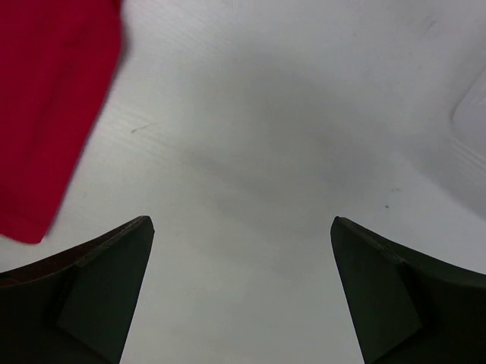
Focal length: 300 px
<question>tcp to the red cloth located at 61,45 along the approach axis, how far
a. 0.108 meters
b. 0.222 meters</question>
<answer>a</answer>
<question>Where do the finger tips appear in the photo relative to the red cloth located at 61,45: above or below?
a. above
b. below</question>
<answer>b</answer>
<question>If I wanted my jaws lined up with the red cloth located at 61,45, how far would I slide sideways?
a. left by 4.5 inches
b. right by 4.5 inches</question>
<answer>a</answer>
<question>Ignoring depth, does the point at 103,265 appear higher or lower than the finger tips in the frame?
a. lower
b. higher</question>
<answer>a</answer>
